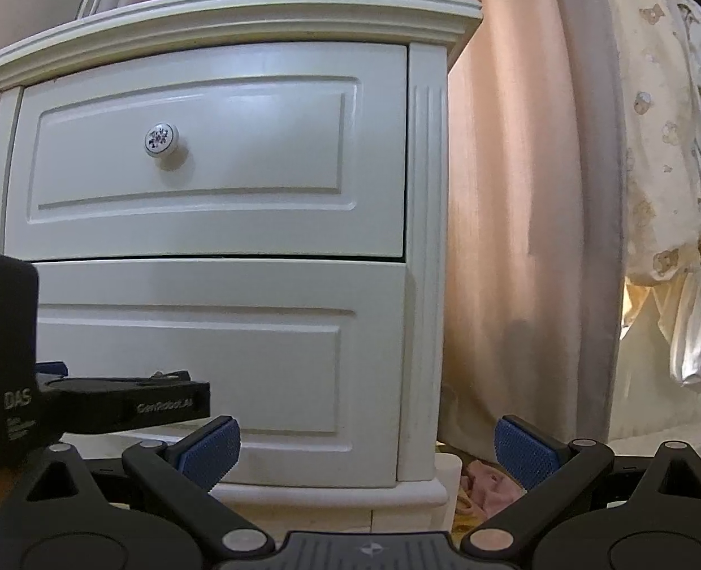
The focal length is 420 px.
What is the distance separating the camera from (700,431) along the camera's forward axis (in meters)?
0.932

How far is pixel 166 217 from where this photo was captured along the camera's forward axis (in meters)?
0.328

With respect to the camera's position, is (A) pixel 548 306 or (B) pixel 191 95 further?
(A) pixel 548 306

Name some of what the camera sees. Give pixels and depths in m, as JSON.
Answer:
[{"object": "pink curtain", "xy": [513, 192], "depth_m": 0.823}]

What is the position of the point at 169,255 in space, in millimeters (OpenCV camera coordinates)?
(-154, -27, 333)

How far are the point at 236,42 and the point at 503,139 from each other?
66.4cm

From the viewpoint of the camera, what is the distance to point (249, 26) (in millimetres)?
307

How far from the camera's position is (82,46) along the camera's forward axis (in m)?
0.293

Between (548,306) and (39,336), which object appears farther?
(548,306)

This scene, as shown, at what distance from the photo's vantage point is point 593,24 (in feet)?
2.502

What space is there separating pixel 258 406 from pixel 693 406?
4.570ft

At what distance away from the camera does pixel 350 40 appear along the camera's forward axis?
1.071 feet

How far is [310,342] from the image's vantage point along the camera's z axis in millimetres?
324

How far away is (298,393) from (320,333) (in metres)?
0.052

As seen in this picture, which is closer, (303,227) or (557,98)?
(303,227)

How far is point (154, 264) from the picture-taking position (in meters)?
0.317

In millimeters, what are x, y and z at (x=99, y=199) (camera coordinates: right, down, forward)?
(-227, -81, 326)

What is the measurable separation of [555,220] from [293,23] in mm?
676
